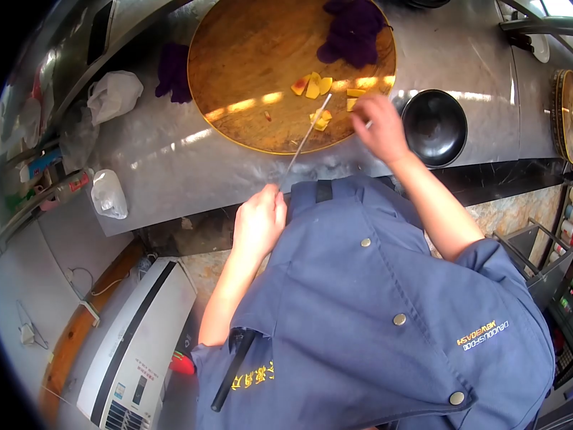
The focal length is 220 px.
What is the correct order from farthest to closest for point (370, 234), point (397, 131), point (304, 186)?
1. point (304, 186)
2. point (397, 131)
3. point (370, 234)

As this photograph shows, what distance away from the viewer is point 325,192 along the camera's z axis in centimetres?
42.7

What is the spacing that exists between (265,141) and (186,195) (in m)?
0.332

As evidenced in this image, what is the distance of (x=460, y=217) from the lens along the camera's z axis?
286 millimetres

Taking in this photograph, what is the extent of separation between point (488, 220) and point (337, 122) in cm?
202.6

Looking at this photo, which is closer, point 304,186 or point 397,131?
point 397,131

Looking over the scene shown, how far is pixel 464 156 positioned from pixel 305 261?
0.599 metres

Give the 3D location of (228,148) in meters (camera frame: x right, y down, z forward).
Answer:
(-0.160, -0.179, 0.562)

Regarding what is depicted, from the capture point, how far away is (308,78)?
40.1 cm

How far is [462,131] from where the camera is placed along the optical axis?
16.66 inches

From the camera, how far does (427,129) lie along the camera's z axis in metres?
0.467

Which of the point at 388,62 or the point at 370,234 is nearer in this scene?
the point at 370,234

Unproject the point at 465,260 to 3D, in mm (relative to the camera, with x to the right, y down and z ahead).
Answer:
(264, 68, 241)

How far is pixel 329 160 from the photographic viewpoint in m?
0.560

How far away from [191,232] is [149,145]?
129.0 centimetres

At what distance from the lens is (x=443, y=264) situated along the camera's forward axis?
19.0cm

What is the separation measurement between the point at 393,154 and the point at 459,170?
1.450 m

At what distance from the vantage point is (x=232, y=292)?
34.3cm

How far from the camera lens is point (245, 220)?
1.140ft

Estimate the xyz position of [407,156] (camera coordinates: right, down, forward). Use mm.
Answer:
(216, -108, 343)

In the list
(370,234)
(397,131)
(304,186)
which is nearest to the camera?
(370,234)

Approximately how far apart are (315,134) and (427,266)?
13.90 inches
